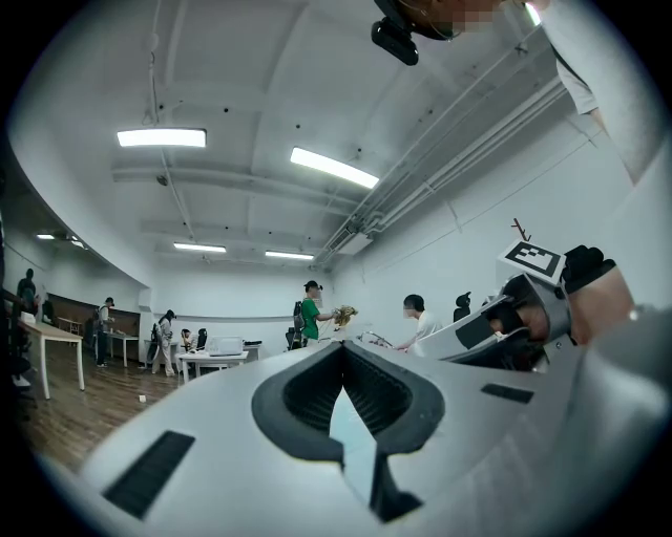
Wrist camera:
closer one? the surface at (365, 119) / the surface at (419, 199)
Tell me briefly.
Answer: That would be the surface at (365, 119).
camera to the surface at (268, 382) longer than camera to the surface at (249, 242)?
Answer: Nope
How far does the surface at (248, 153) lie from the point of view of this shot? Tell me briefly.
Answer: About 204 centimeters from the camera.
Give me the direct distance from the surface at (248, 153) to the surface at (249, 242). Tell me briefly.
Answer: Somewhere around 209 centimeters.
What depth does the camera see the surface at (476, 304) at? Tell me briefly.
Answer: Looks like 180 centimeters.
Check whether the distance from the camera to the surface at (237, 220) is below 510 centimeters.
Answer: Yep
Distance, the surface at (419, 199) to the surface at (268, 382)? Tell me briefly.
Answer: Around 303 centimeters, point to point.
